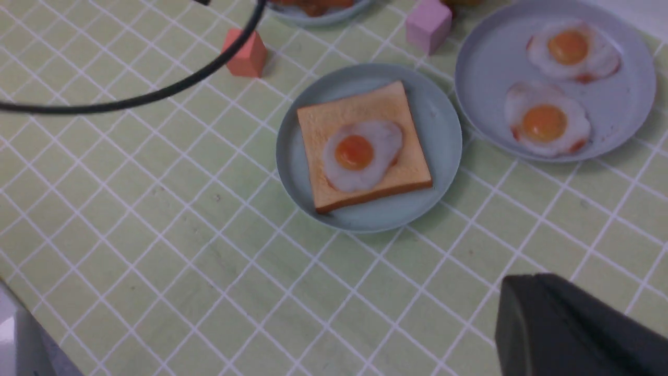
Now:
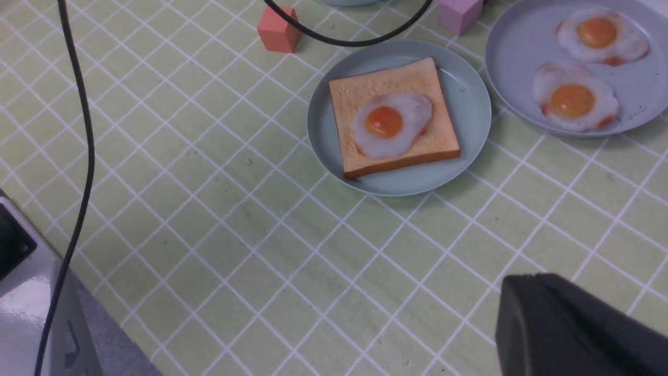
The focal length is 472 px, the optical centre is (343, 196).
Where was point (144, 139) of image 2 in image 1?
[109, 176]
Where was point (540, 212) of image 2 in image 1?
[514, 244]
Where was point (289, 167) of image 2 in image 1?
[260, 203]
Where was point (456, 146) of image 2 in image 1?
[428, 176]
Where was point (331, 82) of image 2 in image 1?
[299, 111]
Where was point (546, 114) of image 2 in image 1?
[517, 138]
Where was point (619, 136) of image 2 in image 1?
[592, 160]
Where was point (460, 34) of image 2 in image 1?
[430, 53]
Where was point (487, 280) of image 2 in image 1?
[462, 319]
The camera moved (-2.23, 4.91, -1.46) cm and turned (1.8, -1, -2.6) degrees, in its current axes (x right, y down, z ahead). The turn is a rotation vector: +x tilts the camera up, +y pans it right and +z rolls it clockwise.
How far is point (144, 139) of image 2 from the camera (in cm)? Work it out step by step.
In image 1: (109, 176)
Lens distortion: small
With the camera's turn undone = (109, 176) rotated by (-1.8, 1, 2.6) degrees = (120, 181)
Parallax in y = 181 - 139 = 42 px
Pixels from centre = 181 - 196 = -15 px
Depth = (focal length · move down - pixels from centre · move ahead) / parallax = (472 · 4.91 - (-15) · (-1.46)) / 42 = (2317.52 - 21.9) / 42 = 2295.62 / 42 = 54.7 cm
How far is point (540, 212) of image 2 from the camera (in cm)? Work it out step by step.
In image 1: (514, 244)
Lens distortion: small
With the camera's turn undone = (514, 244) rotated by (-1.8, 1, 2.6) degrees = (521, 267)
Parallax in y = 267 - 212 = 55 px
Pixels from centre = 267 - 196 = 71 px
Depth = (focal length · move down - pixels from centre · move ahead) / parallax = (472 · 4.91 - 71 · (-1.46)) / 55 = (2317.52 - (-103.66)) / 55 = 2421.18 / 55 = 44.0 cm
